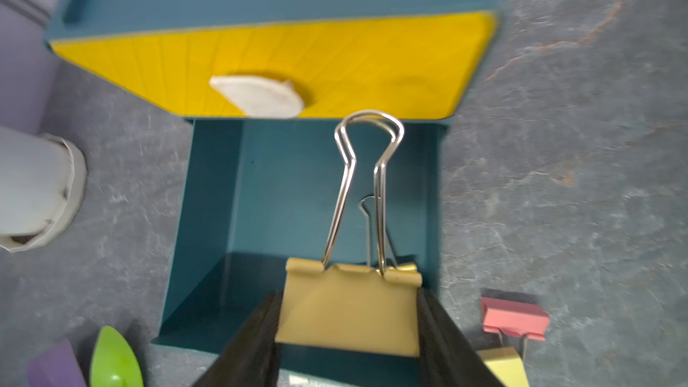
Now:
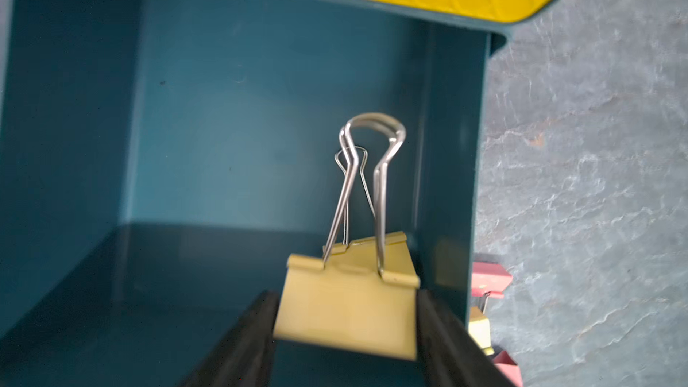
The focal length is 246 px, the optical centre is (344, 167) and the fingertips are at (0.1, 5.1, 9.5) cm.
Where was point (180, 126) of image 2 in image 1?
[260, 188]
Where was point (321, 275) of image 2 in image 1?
[322, 277]
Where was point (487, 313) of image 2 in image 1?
[529, 357]
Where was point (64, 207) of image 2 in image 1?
[203, 241]
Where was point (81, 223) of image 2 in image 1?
[209, 251]
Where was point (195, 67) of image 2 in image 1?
[270, 152]
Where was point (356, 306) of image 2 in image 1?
[356, 303]
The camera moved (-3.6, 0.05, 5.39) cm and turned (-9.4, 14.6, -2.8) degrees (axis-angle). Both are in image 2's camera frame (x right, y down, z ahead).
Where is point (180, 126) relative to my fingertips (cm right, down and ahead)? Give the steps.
Same point in image 1: (260, 188)
Lens distortion: small, but non-square pixels can throw off triangulation
Depth by eye ≈ 14.7 cm
Right of the camera ≈ -9.9 cm
Down from the camera ≈ -2.3 cm
From the fingertips = (right, down, depth) - fingertips = (-9.9, -2.3, 14.7) - (0.1, 5.1, 9.5) = (-10.0, -7.4, 5.2) cm
If I closed now, would that point be between the fingertips? no
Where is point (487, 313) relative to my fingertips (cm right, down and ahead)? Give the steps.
Same point in image 1: (529, 357)
Lens distortion: small
Corrected for the turn = (529, 357) rotated by (9.4, -14.6, 2.8) degrees = (427, 286)
Parallax in x = 427 - 487 = -60 px
Pixels from centre = 427 - 344 = 83 px
Depth = (focal length · move right - pixels from centre · move ahead) / parallax = (246 · (-3.6) - 83 · 5.39) / (-60) = (-885.6 - 447.37) / (-60) = -1332.97 / (-60) = 22.2 cm
Right of the camera ≈ 12.9 cm
Down from the camera ≈ 12.3 cm
From the fingertips = (right, down, depth) - fingertips = (12.9, 12.3, 22.2) - (0.1, 5.1, 9.5) = (12.8, 7.2, 12.7) cm
If I closed now, would that point be between the fingertips? no
